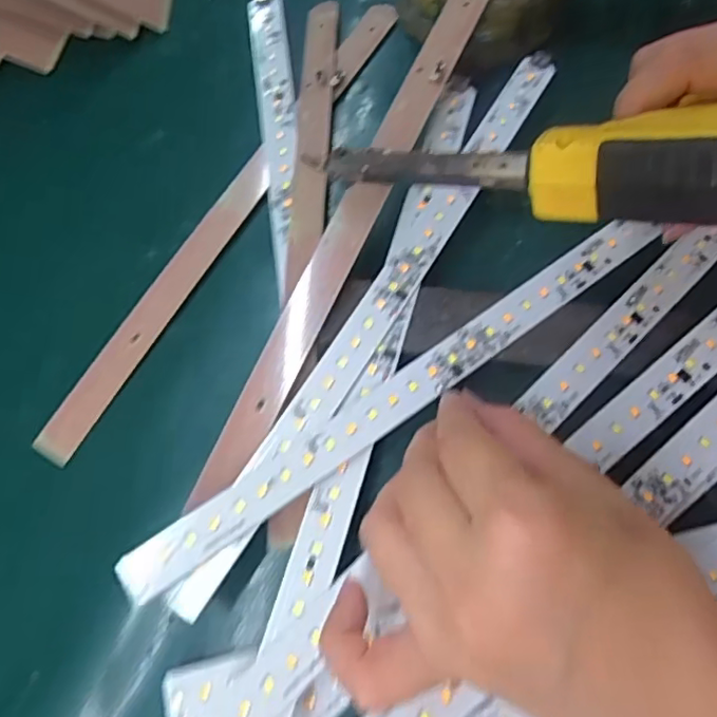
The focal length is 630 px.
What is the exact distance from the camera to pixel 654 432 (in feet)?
0.806

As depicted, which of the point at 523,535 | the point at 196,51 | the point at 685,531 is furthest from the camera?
the point at 196,51

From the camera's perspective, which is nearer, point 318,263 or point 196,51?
point 318,263

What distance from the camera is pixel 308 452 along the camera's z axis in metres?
0.252

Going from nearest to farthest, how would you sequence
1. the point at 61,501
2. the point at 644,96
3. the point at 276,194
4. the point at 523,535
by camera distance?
1. the point at 523,535
2. the point at 644,96
3. the point at 61,501
4. the point at 276,194

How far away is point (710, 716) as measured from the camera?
0.583 feet

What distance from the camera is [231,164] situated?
0.313m

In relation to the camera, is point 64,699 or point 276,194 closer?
point 64,699

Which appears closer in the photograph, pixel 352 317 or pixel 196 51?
pixel 352 317

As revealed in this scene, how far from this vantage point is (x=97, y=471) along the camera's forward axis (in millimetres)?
278

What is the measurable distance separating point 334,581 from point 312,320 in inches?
3.93

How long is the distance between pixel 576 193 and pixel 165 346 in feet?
0.626

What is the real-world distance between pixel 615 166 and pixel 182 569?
0.200 meters

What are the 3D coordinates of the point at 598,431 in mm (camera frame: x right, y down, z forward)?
(94, 26, 250)

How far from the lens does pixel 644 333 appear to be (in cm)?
25.9

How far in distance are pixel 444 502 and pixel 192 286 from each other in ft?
0.530

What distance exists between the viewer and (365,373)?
264 millimetres

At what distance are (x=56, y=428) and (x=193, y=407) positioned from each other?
59 millimetres

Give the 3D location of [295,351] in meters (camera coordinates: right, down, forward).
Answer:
(-0.027, -0.005, 0.269)

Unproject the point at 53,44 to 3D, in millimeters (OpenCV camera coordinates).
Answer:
(-174, -180, 339)

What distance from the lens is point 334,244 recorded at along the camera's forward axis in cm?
27.1

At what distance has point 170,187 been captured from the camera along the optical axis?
313 millimetres

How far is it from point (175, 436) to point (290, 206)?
118 mm
